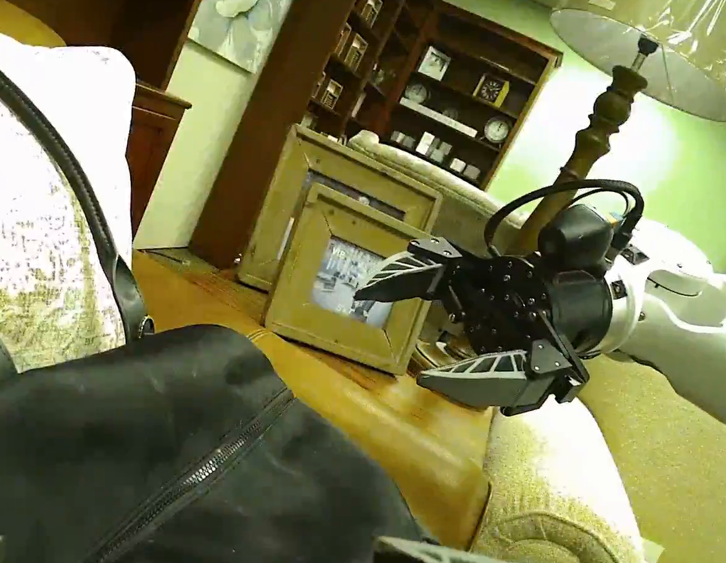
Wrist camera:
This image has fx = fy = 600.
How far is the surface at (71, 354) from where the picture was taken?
It's roughly 41.2 centimeters from the lens.
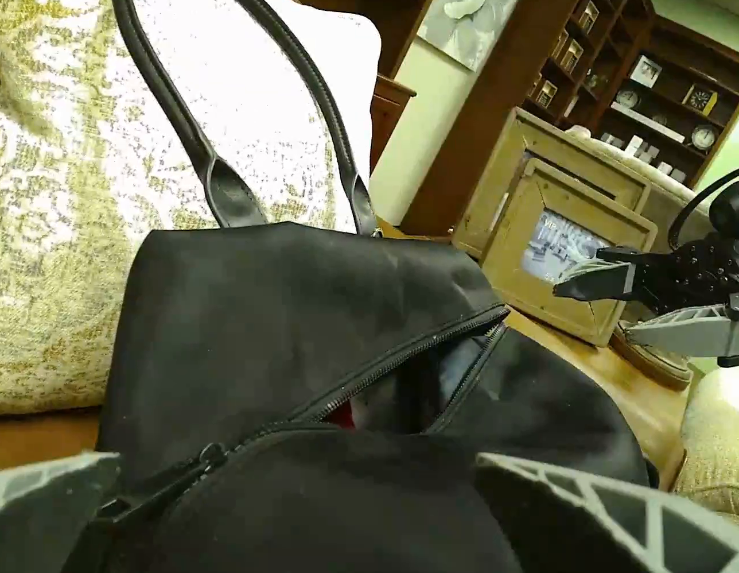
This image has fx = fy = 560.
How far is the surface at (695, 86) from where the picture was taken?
It's roughly 415.4 centimeters from the lens.
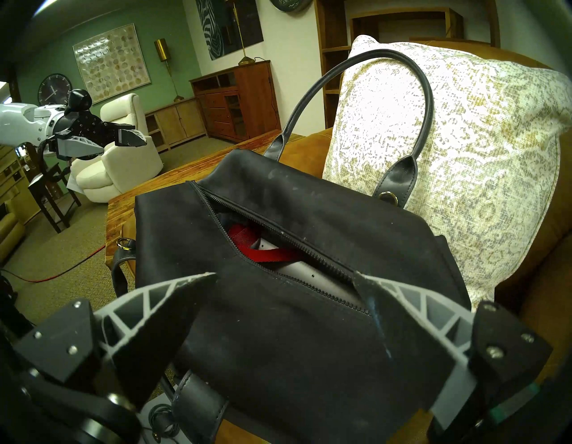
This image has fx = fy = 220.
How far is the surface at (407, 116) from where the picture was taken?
It's roughly 25.5 centimeters from the lens.
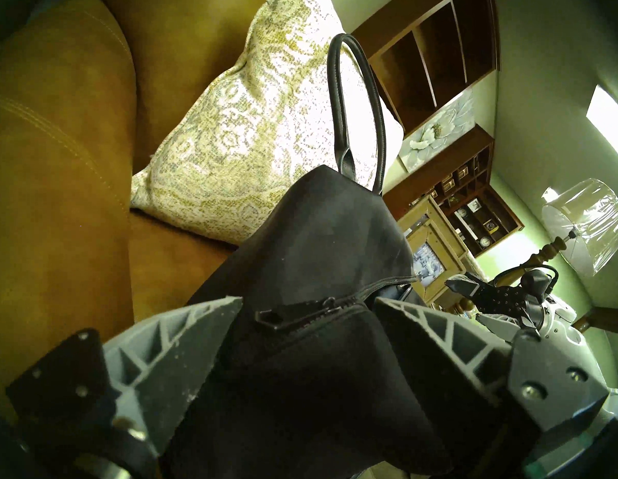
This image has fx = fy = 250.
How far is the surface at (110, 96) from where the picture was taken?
It's roughly 23.0 centimeters from the lens.
